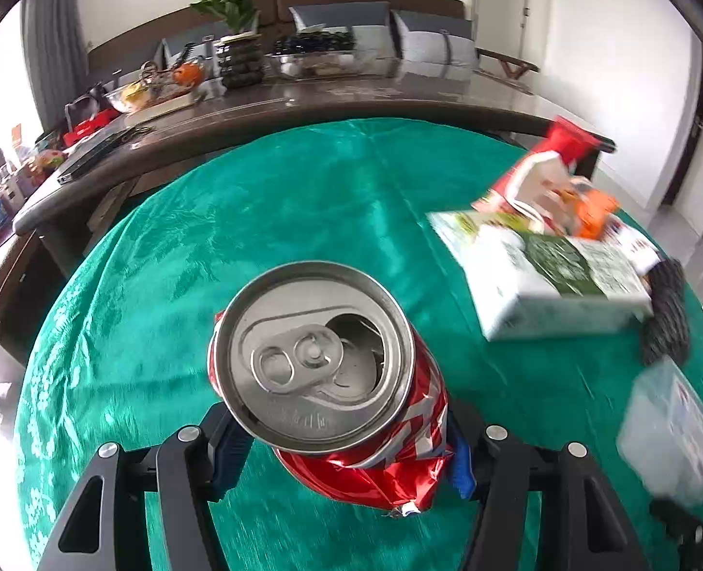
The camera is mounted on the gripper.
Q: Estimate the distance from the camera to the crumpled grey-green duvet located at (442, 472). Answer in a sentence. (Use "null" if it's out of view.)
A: null
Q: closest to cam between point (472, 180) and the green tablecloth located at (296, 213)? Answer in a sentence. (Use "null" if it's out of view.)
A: Out of point (472, 180) and the green tablecloth located at (296, 213), closest to the camera is the green tablecloth located at (296, 213).
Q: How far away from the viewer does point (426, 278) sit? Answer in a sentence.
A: From the look of it, point (426, 278) is 16.7 centimetres from the camera.
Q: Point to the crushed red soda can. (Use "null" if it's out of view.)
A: (311, 353)
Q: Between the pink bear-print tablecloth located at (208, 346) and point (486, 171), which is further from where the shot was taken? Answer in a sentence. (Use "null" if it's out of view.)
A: null
